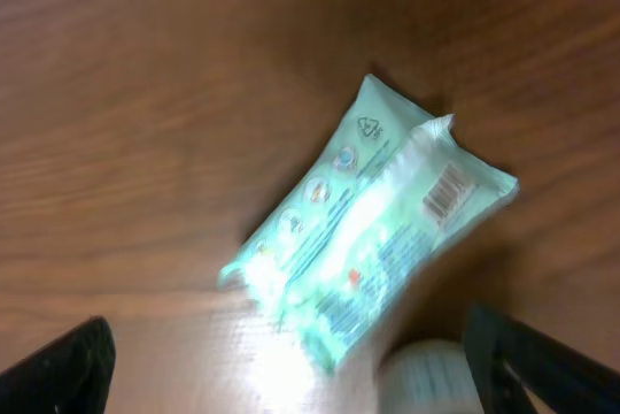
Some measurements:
The green package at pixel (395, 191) — how far ahead of the fingertips along the approach axis? Tell me briefly.
About 7.4 cm, forward only.
Quick one: is the green package leftward of the tool tip? Yes or no?
no
